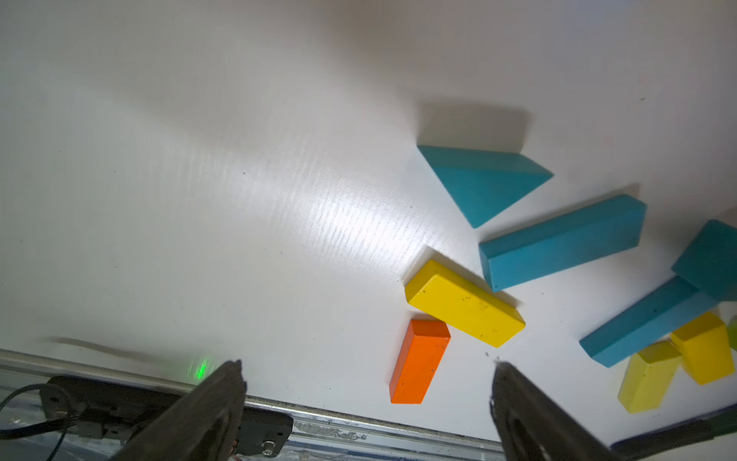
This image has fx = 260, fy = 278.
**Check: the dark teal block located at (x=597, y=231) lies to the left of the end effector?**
No.

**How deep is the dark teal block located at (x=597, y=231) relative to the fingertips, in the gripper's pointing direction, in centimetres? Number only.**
7.0

